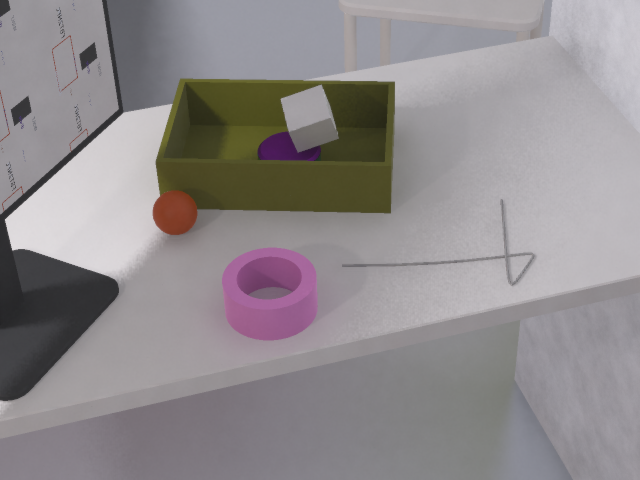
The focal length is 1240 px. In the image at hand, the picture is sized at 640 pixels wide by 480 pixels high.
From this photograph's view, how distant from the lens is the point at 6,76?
1319 millimetres

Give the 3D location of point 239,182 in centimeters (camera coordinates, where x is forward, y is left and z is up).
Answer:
(159.3, 10.3, 7.4)

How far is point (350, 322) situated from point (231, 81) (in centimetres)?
45.0

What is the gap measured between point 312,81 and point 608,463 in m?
0.847

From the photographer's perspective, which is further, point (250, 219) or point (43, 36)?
point (250, 219)

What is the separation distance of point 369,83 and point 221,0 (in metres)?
2.069

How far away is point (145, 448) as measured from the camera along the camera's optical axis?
2.333m

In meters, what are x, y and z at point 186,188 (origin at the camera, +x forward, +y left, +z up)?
(1.605, 0.172, 0.067)

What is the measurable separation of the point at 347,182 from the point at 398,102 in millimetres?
274

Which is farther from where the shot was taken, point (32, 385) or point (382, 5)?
point (382, 5)

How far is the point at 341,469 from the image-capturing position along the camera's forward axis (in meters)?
2.280

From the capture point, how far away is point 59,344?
1.419 metres

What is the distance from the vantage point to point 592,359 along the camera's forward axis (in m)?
2.051

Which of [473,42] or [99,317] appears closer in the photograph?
[99,317]

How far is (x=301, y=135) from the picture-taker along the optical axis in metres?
1.629

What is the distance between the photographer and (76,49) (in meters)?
1.420

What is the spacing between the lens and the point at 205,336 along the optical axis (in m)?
1.437
